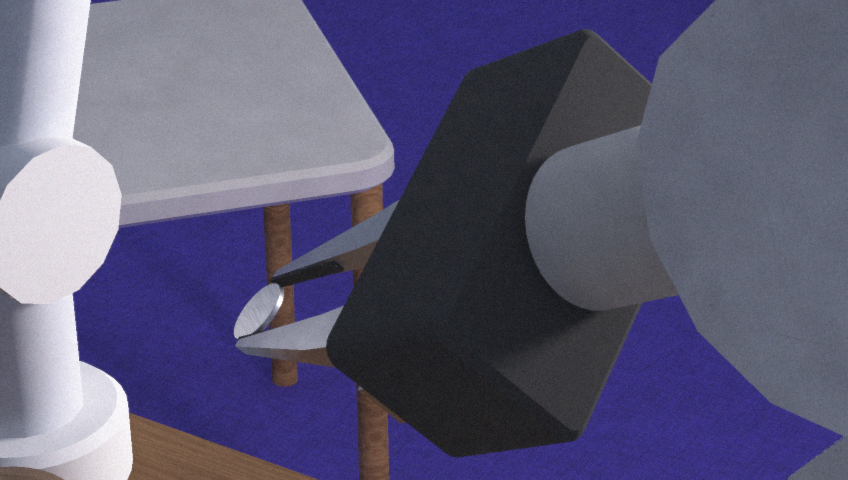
depth reading for the coin near (259, 310) (m) = 0.80
the spot at (109, 445) observed depth (m) = 0.92
nearer item, the spot at (86, 476) vs the spot at (257, 26) = spot at (86, 476)
range to the spot at (779, 460) (m) = 2.37
the spot at (425, 136) depth (m) = 3.03
the spot at (311, 11) z-depth (m) = 3.39
measured depth of the spot at (8, 337) (m) = 0.89
